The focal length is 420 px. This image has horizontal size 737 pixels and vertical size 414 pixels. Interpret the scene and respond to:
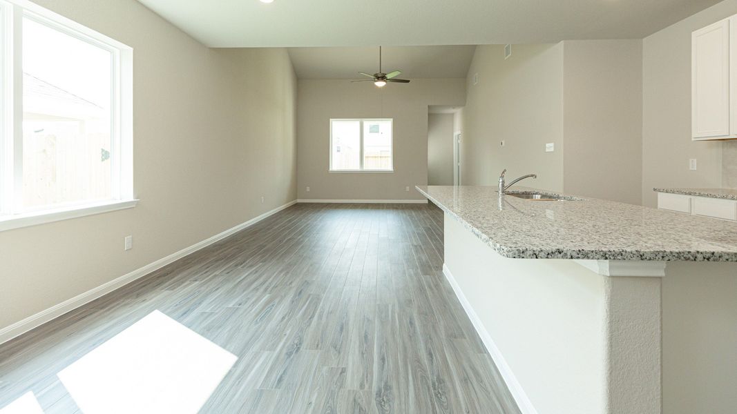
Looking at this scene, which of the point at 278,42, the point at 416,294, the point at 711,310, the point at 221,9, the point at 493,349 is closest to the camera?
the point at 711,310

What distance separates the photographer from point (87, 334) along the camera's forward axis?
8.20ft

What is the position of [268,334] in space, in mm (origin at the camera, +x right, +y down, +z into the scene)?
(-604, 772, 2506)

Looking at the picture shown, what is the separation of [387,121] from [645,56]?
6.74 metres

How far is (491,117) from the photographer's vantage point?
8.41m

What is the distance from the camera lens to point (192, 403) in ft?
5.78

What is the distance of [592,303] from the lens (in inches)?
45.1

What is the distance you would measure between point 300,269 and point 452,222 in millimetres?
1559

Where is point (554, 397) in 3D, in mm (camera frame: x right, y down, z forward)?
(636, 652, 1424)

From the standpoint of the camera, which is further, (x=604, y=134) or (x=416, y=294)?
(x=604, y=134)

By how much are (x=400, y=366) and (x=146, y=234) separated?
299 centimetres

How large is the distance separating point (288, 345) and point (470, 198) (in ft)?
4.65

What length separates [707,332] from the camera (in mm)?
1138

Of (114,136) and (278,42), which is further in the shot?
(278,42)

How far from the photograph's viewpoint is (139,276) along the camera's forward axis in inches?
150

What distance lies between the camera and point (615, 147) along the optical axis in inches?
211

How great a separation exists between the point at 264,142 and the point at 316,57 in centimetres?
339

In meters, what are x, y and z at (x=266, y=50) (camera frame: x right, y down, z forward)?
(-1.92, -2.96, 7.83)

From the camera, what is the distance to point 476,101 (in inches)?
383

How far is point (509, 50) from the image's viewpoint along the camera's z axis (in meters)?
7.11

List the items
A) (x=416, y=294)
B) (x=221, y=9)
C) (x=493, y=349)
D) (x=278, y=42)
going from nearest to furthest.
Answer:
(x=493, y=349) < (x=416, y=294) < (x=221, y=9) < (x=278, y=42)

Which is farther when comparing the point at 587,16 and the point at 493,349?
the point at 587,16

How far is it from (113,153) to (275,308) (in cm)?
208
